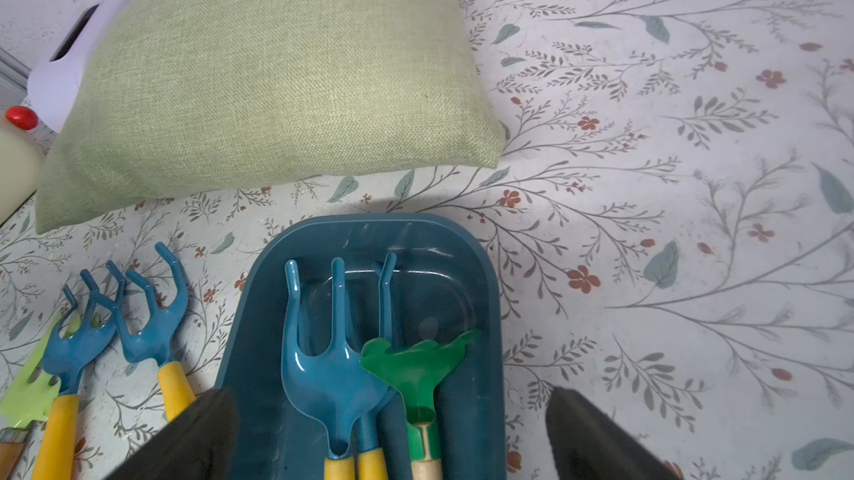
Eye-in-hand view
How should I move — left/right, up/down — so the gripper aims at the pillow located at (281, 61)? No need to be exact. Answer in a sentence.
Translate 8cm left and 7cm up.
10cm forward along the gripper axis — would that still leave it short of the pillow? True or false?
True
